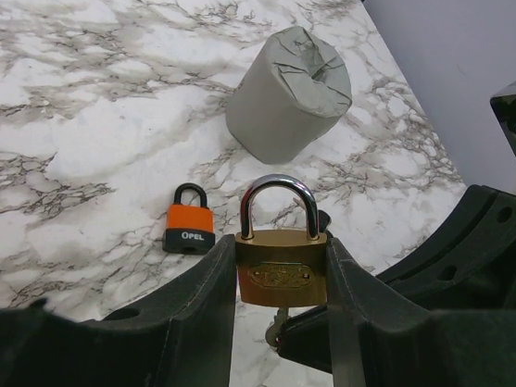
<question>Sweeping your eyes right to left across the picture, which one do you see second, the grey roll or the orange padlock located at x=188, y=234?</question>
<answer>the orange padlock</answer>
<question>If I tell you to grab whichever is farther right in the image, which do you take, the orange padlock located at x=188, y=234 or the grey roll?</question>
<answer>the grey roll</answer>
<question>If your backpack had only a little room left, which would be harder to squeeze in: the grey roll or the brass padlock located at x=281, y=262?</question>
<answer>the grey roll</answer>
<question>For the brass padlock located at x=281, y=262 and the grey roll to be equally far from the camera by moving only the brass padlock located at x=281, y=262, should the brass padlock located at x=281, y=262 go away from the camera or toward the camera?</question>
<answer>away from the camera</answer>
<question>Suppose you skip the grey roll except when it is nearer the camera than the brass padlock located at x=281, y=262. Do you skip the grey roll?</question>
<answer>yes</answer>
